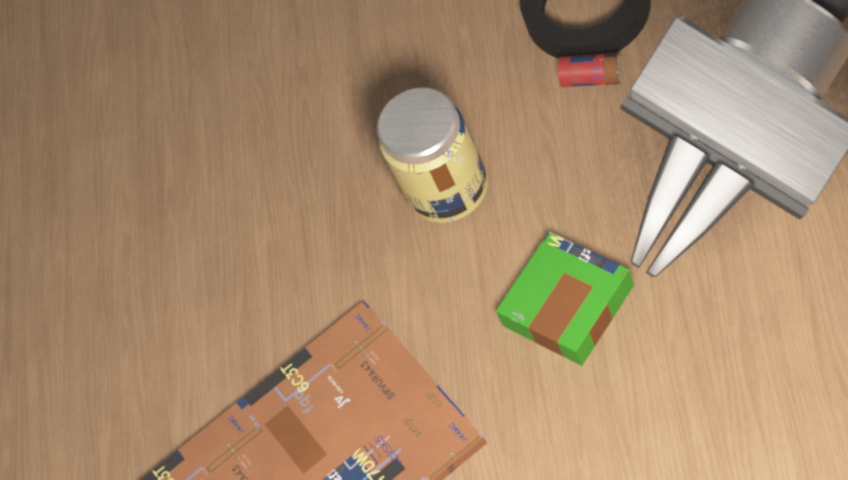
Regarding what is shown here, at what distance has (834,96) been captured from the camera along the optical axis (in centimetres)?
145.7

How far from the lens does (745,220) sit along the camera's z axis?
142.4cm

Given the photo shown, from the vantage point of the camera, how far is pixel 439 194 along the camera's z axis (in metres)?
1.45

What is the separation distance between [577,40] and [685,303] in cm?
25.7

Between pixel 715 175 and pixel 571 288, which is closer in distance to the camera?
pixel 715 175

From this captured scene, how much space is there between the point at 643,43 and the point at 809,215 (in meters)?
0.22

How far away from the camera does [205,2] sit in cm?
167.1

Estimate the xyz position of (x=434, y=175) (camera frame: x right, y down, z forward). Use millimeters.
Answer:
(8, -51, 1421)

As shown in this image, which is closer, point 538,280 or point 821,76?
point 821,76

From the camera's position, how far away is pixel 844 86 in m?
1.46

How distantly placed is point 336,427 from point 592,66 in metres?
0.37

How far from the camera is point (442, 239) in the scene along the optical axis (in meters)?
1.49

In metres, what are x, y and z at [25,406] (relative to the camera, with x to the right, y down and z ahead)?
(-0.335, 0.140, 1.510)

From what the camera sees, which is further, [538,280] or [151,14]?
[151,14]

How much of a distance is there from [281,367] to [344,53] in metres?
0.31

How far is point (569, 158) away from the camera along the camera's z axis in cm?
149.2

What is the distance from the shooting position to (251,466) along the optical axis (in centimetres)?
141.5
